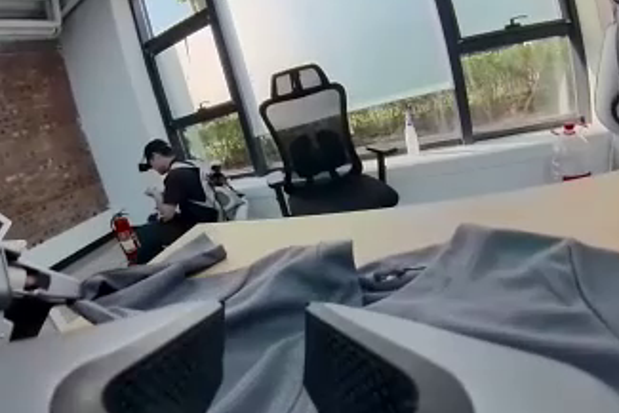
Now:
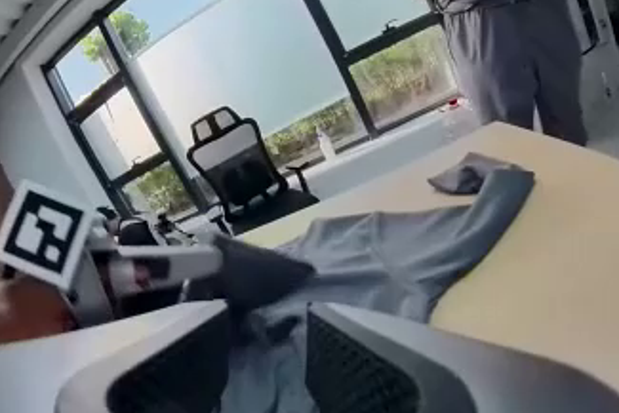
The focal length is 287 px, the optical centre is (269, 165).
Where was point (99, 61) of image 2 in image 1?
[187, 3]
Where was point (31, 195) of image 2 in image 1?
moved
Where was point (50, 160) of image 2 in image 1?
[118, 87]
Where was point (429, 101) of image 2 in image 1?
[535, 120]
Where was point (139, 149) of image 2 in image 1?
[209, 93]
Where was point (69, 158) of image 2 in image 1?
[137, 89]
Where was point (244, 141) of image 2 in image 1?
[325, 109]
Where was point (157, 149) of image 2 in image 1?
[227, 97]
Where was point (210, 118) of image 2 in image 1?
[294, 74]
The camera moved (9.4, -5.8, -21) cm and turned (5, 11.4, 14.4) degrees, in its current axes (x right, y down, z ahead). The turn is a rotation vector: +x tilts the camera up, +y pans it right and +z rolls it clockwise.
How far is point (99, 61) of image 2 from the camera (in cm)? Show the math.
Same point in image 1: (187, 3)
Lens distortion: too large to triangulate
Depth ≈ 240.7 cm
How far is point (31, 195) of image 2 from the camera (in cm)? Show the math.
Same point in image 1: it moved, so can't triangulate
Depth ≈ 17.8 cm
